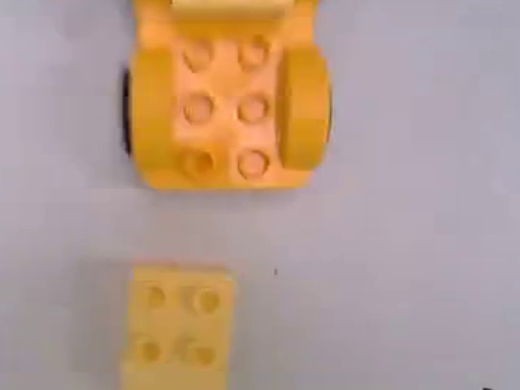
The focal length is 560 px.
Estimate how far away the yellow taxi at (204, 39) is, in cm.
16.7
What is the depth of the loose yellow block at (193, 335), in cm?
17.9
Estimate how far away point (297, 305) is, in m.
0.197
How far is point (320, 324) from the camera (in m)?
0.198
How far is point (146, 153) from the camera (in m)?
0.165
